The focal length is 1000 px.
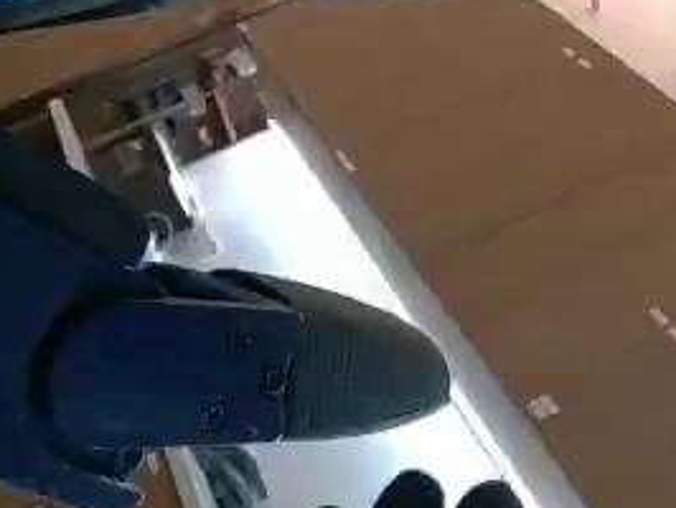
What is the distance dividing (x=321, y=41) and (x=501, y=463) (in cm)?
162.1

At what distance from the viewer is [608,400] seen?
2133 millimetres

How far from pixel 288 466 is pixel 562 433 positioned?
718 millimetres

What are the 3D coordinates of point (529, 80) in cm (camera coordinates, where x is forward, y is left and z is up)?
(293.5, -57.2, 52.1)

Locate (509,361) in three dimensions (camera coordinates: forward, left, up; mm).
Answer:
(2259, -381, -234)

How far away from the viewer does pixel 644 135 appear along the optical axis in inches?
105.24

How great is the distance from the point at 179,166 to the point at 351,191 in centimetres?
80.4

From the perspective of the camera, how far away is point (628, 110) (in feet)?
9.035

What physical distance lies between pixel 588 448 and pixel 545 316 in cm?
35.5

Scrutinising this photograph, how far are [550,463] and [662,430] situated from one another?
0.771 feet

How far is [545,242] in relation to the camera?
8.127ft

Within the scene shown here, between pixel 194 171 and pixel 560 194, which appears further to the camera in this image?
pixel 194 171

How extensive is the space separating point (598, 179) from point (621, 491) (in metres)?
0.897

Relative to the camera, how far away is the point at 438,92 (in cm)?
298.8

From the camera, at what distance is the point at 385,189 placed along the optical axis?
8.965 feet

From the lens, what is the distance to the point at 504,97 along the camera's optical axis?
114.28 inches

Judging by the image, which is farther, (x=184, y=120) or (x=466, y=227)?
(x=184, y=120)

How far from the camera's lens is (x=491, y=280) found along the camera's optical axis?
242.9 cm

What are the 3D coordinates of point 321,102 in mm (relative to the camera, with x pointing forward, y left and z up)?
(3073, 51, 473)

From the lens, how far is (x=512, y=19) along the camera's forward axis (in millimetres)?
3179
